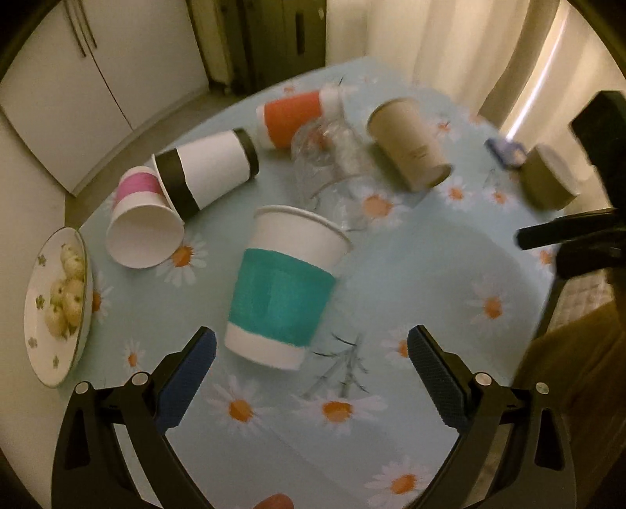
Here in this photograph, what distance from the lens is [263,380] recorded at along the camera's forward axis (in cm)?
17.1

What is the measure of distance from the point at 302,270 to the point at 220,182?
12.6 centimetres

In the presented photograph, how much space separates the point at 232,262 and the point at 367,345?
0.443ft

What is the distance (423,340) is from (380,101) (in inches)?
14.05

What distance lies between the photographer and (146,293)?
0.640 ft

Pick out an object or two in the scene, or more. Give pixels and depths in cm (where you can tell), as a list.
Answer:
- teal band (281, 290)
- daisy tablecloth (411, 274): 20.3 cm
- brown mug (551, 180)
- clear glass (333, 164)

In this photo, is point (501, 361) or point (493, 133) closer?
point (501, 361)

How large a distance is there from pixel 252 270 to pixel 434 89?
0.47 meters

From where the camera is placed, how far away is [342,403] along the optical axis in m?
0.16

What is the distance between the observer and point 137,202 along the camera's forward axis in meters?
0.15

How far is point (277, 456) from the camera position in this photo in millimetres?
146

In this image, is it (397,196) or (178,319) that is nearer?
(178,319)

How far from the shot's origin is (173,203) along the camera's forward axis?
177 mm

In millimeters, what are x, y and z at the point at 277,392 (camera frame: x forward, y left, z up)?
(167, 29, -101)

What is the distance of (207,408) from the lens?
0.523ft

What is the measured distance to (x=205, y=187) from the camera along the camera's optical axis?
0.626 feet

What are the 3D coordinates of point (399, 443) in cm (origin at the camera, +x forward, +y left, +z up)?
(14.8, -6.9, -14.8)
